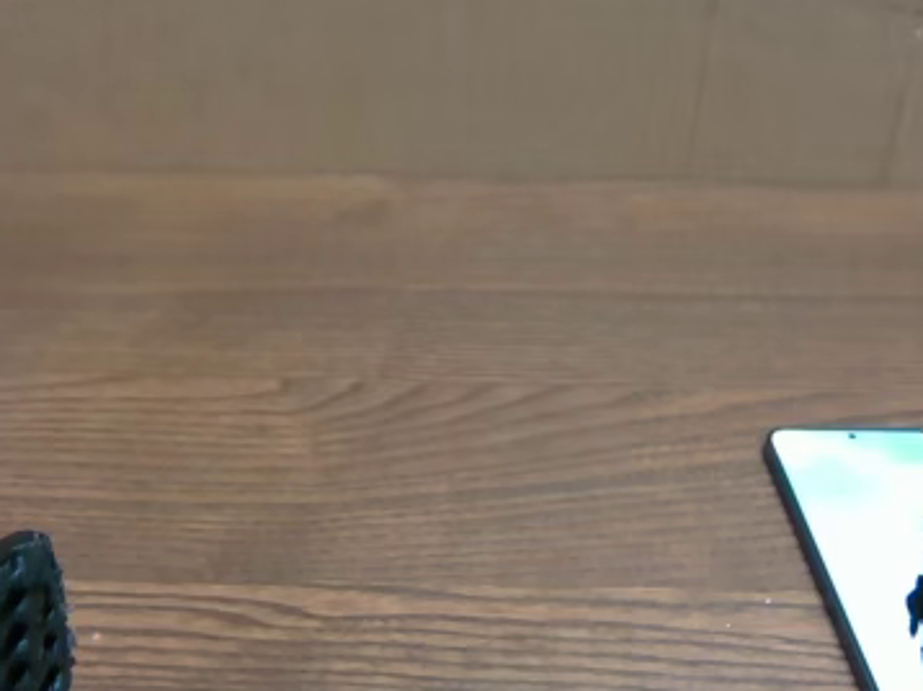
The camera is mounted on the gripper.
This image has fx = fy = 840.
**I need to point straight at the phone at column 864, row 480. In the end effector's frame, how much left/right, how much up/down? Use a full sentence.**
To center the phone at column 864, row 480 on the tool axis, the gripper moves 16.0 centimetres to the right and 15.0 centimetres down.

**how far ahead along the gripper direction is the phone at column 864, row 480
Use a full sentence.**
Moving straight along its axis, the tool tip reaches the level of the phone at column 864, row 480 after 19.8 centimetres.

